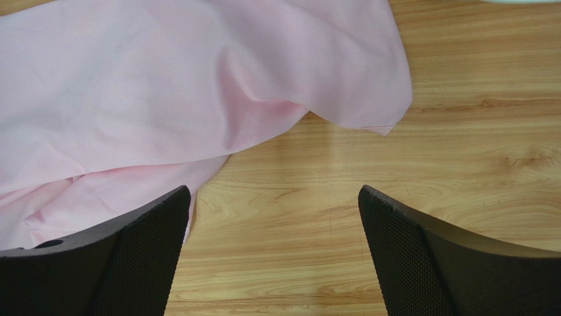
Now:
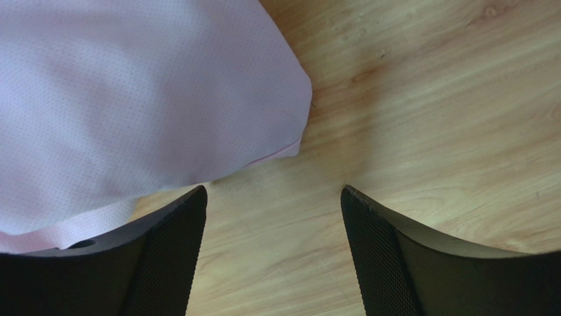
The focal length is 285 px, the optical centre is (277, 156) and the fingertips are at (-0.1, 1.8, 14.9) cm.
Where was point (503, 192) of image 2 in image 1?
[470, 198]
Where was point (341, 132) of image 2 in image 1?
[407, 133]
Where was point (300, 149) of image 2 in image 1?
[387, 133]
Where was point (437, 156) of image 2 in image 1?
[446, 164]
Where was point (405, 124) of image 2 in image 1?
[438, 141]
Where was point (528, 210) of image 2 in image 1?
[479, 214]
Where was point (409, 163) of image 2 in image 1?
[432, 163]
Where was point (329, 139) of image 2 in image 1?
[400, 135]
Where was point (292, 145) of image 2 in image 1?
[389, 126]
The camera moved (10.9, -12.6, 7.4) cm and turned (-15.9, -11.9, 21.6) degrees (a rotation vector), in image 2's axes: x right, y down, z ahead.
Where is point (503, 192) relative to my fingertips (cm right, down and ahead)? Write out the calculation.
Same point in image 1: (470, 198)
Lens distortion: small
Without the rotation = (470, 198) rotated by (15.9, 11.9, -21.6) degrees = (567, 15)
Parallax in y = 15 - 192 = -177 px
Pixels from centre = 15 - 156 = -141 px
Depth = (focal length · move down - pixels from centre · move ahead) / parallax = (285 · (-12.6) - (-141) · 7.4) / (-177) = (-3591 - (-1043.4)) / (-177) = -2547.6 / (-177) = 14.4 cm
Right of the camera ≈ 11.6 cm
Down from the camera ≈ 1.9 cm
From the fingertips = (right, down, depth) - fingertips = (11.6, 1.9, 14.4) - (-0.1, 1.8, 14.9) = (11.7, 0.1, -0.5) cm
Would closing now pinch that exact spot? no
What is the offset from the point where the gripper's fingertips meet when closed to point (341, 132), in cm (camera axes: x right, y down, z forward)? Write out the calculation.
Same point in image 1: (407, 133)
Lens distortion: small
Without the rotation = (407, 133) rotated by (15.9, 11.9, -21.6) degrees = (464, -30)
Parallax in y = -30 - 132 = -162 px
Pixels from centre = -30 - 156 = -186 px
Depth = (focal length · move down - pixels from centre · move ahead) / parallax = (285 · (-12.6) - (-186) · 7.4) / (-162) = (-3591 - (-1376.4)) / (-162) = -2214.6 / (-162) = 13.7 cm
Right of the camera = (x - centre x) · depth / focal length = (341 - 277) · 13.7 / 285 = 3.1 cm
Down from the camera = (y - centre y) · depth / focal length = (132 - 156) · 13.7 / 285 = -1.2 cm
From the fingertips = (right, down, depth) - fingertips = (3.1, -1.2, 13.7) - (-0.1, 1.8, 14.9) = (3.2, -3.0, -1.2) cm
Would closing now pinch that exact spot? no
